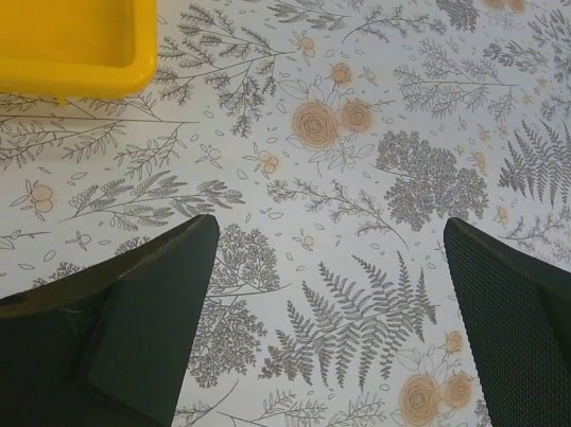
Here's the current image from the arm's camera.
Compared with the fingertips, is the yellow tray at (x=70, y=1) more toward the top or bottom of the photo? The yellow tray at (x=70, y=1) is closer to the top edge than the fingertips.
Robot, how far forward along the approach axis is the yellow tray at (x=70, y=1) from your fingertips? About 17.9 cm.
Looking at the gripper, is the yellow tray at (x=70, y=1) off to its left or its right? For the yellow tray at (x=70, y=1), it's left.
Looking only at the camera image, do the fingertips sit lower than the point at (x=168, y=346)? No.
